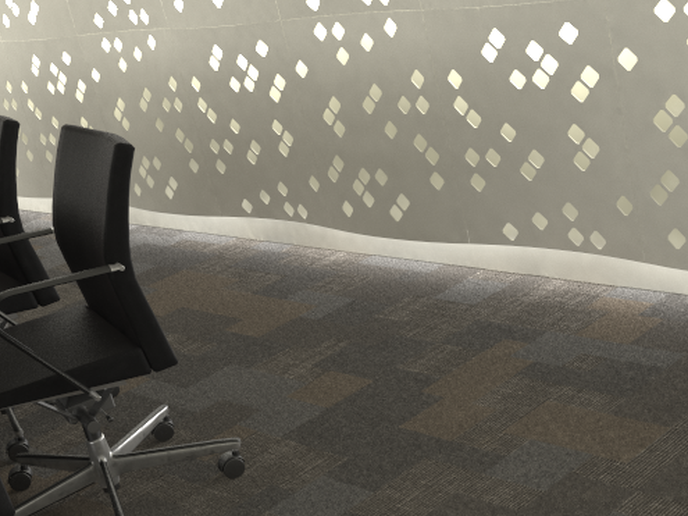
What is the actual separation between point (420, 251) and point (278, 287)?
17.7 inches

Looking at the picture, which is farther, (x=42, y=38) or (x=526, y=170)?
(x=42, y=38)

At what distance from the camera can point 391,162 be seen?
3.52m

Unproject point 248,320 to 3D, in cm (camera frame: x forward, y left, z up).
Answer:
(355, 27, -18)

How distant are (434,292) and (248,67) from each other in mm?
975

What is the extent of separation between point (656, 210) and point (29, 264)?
1.49 metres

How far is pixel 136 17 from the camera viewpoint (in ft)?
14.3

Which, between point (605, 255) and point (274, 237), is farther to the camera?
point (274, 237)

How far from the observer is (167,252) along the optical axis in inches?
175

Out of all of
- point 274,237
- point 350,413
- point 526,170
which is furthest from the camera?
point 274,237

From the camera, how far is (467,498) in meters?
2.31

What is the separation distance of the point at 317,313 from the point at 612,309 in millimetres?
872

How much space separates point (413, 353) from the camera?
304 cm

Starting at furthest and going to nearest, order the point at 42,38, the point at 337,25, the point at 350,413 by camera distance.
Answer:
the point at 42,38 > the point at 337,25 > the point at 350,413

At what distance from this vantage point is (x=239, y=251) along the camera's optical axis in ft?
13.9

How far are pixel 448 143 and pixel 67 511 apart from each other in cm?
138

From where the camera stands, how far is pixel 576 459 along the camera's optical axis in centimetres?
235

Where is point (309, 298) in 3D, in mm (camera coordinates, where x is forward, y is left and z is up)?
(3620, 99, -118)

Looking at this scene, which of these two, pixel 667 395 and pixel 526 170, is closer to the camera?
pixel 667 395

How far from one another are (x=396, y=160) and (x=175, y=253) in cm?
119

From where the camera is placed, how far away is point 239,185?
4.18 metres

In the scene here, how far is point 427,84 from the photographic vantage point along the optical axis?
10.8 ft

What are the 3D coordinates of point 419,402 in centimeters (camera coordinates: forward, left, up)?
(276, -17, -33)
